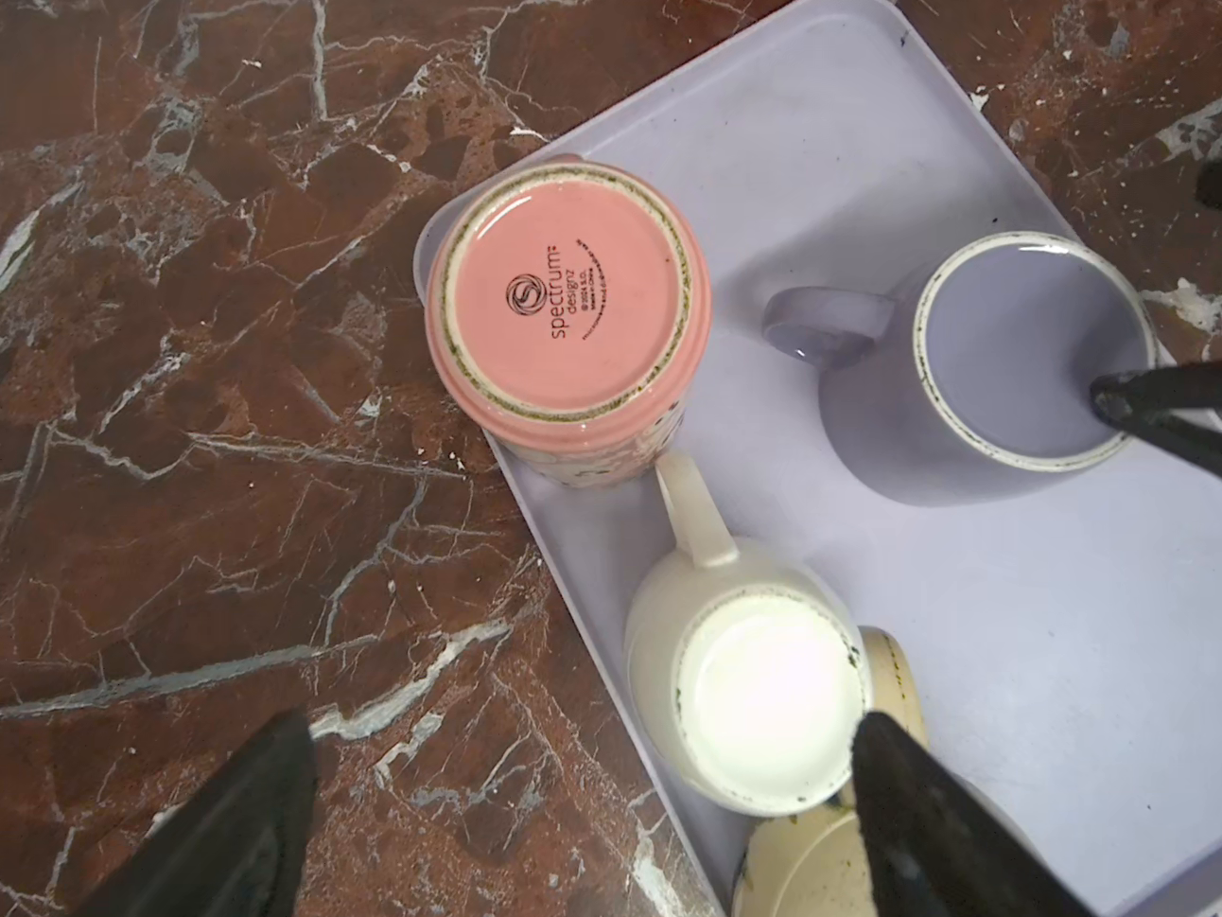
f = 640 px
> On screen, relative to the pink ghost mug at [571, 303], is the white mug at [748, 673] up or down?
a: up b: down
b
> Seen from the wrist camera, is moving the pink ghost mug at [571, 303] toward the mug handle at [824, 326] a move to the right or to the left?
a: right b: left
a
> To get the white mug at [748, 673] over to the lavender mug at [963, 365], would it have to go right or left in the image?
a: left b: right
b
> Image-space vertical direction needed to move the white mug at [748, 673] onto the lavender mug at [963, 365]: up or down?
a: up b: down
a
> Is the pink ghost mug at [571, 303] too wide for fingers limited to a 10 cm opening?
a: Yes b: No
b
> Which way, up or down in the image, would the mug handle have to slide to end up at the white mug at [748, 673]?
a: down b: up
a
